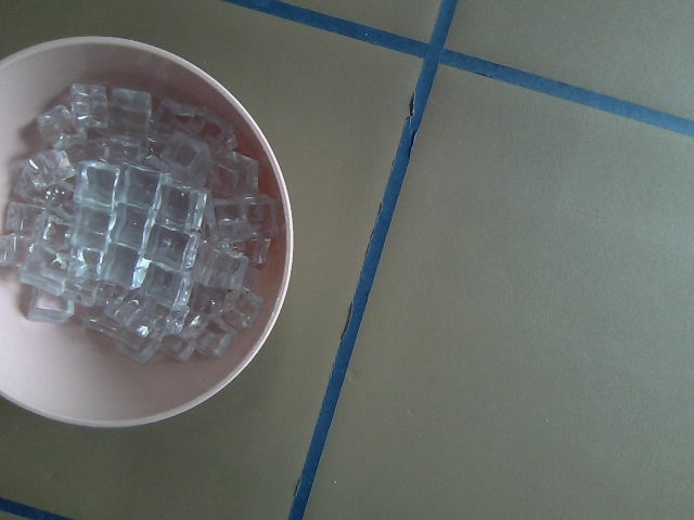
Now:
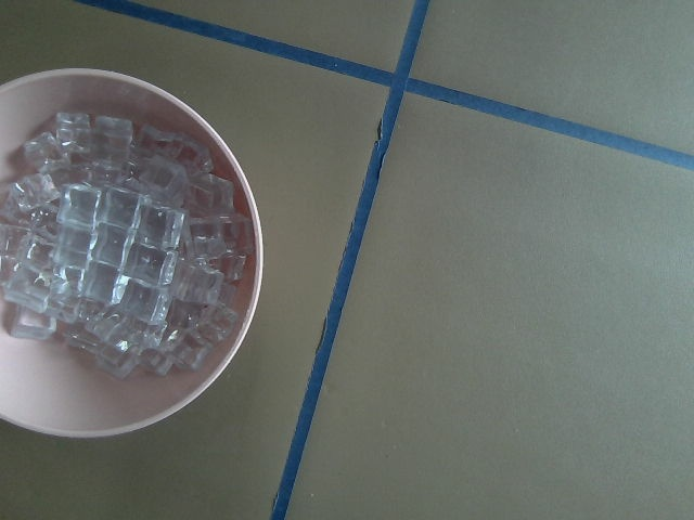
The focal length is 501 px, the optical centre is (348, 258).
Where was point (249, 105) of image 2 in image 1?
[274, 77]
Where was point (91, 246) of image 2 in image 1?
[110, 227]
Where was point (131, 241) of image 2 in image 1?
[152, 222]
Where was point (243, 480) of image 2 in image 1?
[265, 466]
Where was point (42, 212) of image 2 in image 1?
[58, 191]
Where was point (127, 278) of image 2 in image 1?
[148, 262]
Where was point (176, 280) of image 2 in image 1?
[199, 263]
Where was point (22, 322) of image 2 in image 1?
[38, 305]
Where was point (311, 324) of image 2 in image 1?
[337, 309]
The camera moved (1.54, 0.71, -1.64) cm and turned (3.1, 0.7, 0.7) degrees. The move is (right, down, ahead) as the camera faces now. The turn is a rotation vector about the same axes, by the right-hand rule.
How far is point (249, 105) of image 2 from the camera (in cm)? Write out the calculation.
Match in image 1: (274, 77)
Lens distortion: small
Corrected for the turn = (274, 77) rotated by (-3.1, -0.7, -0.7) degrees = (267, 108)
Parallax in x = 267 - 249 = 18 px
Pixels from centre = 267 - 348 = -81 px
Depth = (focal length * move right - pixels from centre * move ahead) / parallax = (501 * 1.54 - (-81) * (-1.64)) / 18 = (771.54 - 132.84) / 18 = 638.7 / 18 = 35.5 cm
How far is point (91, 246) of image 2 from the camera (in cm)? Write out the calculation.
Match in image 1: (110, 227)
Lens distortion: small
Corrected for the turn = (110, 227) rotated by (-3.1, -0.7, -0.7) degrees = (103, 257)
Parallax in x = 103 - 91 = 12 px
Pixels from centre = 103 - 348 = -245 px
Depth = (focal length * move right - pixels from centre * move ahead) / parallax = (501 * 1.54 - (-245) * (-1.64)) / 12 = (771.54 - 401.8) / 12 = 369.74 / 12 = 30.8 cm
